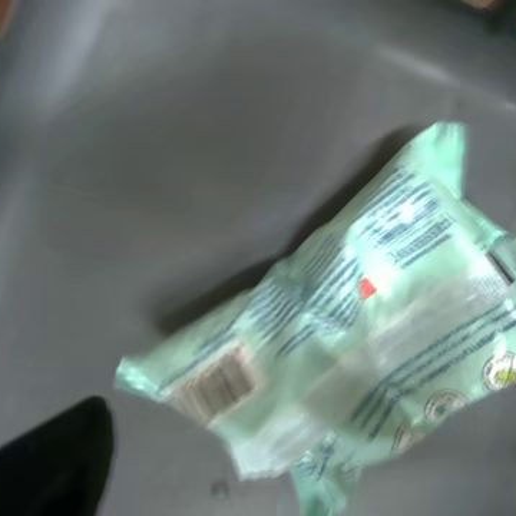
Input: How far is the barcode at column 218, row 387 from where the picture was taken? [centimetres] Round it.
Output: 13
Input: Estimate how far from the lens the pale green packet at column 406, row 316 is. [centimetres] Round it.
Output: 13
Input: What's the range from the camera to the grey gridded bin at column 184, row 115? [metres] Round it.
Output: 0.16
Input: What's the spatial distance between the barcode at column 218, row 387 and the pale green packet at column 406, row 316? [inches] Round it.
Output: 2
